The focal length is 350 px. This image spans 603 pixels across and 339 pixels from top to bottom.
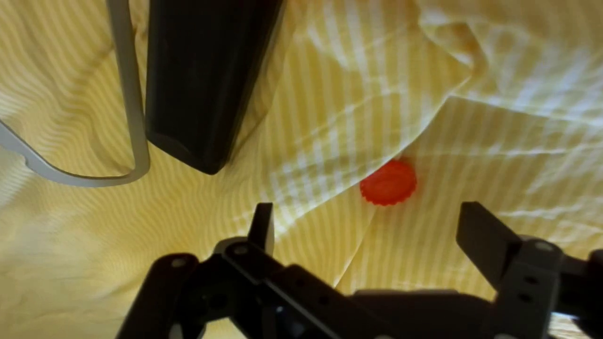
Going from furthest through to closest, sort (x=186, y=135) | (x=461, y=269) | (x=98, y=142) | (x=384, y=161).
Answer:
(x=98, y=142) → (x=461, y=269) → (x=186, y=135) → (x=384, y=161)

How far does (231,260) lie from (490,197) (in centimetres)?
14.3

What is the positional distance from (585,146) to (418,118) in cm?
7.6

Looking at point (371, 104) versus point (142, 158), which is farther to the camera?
point (142, 158)

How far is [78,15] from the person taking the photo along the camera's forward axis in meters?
0.175

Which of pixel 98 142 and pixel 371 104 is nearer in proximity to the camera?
pixel 371 104

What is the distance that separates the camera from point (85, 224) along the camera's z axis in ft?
1.122

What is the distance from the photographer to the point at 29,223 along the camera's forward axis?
0.366 m

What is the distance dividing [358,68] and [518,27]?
0.187 ft

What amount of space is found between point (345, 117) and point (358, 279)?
152 millimetres

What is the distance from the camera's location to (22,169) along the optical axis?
11.62 inches

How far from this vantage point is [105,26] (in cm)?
17.9

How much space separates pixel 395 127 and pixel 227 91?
0.277 feet

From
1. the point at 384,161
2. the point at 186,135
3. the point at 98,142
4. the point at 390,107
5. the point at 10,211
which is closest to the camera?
the point at 390,107

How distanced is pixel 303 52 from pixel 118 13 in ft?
0.348

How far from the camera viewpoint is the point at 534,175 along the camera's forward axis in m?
0.165

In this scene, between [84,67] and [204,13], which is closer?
[204,13]

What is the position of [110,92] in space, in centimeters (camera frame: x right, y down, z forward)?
(-11.9, -4.9, 21.4)

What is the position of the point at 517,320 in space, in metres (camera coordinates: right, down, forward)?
(0.046, 0.032, 0.075)

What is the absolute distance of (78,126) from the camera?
0.244 m

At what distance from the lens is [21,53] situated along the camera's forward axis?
7.61 inches

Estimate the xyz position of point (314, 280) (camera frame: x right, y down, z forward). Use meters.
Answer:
(0.003, 0.029, 0.092)

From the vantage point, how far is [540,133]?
148mm
